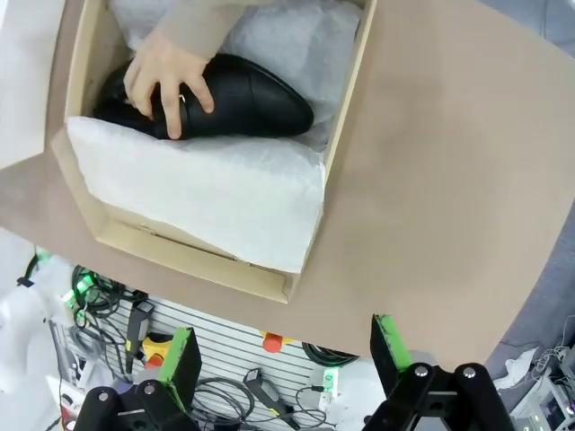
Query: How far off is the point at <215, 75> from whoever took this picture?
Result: About 32.3 cm.
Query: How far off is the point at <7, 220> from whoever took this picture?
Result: About 56.8 cm.
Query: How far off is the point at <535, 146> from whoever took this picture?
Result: About 37.4 cm.
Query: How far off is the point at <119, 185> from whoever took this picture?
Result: About 39.8 cm.
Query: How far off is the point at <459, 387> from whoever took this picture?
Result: About 8.7 cm.
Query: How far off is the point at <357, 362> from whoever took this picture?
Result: About 68.5 cm.
